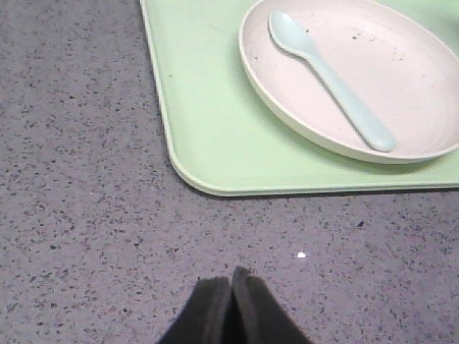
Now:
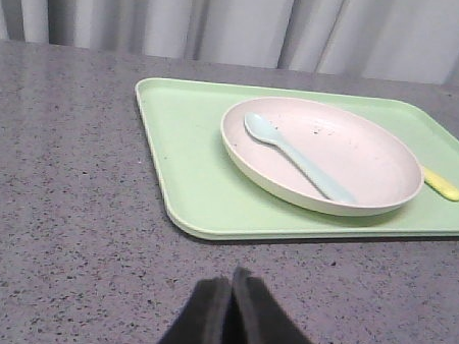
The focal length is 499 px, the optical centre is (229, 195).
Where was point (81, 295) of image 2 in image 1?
[66, 271]
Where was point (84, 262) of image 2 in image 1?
[70, 225]
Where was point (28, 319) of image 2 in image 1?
[4, 305]
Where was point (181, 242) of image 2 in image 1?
[185, 197]
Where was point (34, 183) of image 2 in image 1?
[10, 113]
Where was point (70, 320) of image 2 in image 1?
[54, 305]
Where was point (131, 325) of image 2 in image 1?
[123, 310]
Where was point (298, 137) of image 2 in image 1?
[332, 45]
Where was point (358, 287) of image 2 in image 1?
[386, 255]
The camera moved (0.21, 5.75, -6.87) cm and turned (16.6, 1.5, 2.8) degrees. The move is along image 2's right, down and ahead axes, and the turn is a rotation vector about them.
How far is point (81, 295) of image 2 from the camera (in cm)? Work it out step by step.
Same point in image 1: (66, 271)
Lens distortion: small
Corrected for the turn = (66, 271) rotated by (-16.6, -1.5, -2.8) degrees = (43, 441)
Shift in y = 441 - 295 = 146 px
Pixels from centre = 441 - 195 = 246 px
Depth = (focal length * move down - pixels from centre * move ahead) / shift = (499 * 5.75 - 246 * (-6.87)) / 146 = (2869.25 - (-1690.02)) / 146 = 4559.27 / 146 = 31.2 cm
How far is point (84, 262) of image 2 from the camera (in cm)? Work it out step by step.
Same point in image 1: (70, 225)
Lens distortion: small
Corrected for the turn = (70, 225) rotated by (-16.6, -1.5, -2.8) degrees = (50, 387)
Shift in y = 387 - 262 = 125 px
Pixels from centre = 387 - 195 = 192 px
Depth = (focal length * move down - pixels from centre * move ahead) / shift = (499 * 5.75 - 192 * (-6.87)) / 125 = (2869.25 - (-1319.04)) / 125 = 4188.29 / 125 = 33.5 cm
